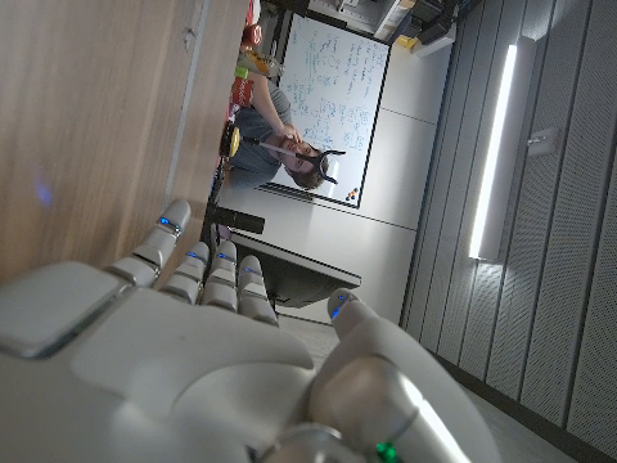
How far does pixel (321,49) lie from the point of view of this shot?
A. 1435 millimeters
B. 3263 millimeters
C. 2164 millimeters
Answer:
C. 2164 millimeters
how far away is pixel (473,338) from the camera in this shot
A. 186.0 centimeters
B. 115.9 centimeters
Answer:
A. 186.0 centimeters
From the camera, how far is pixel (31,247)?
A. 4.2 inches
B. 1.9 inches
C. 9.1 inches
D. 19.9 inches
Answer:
A. 4.2 inches
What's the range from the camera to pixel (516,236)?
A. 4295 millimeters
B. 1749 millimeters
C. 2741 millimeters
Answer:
B. 1749 millimeters
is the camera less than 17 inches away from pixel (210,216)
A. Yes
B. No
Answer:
B. No
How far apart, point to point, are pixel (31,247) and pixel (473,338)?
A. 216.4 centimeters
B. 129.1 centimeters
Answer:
A. 216.4 centimeters
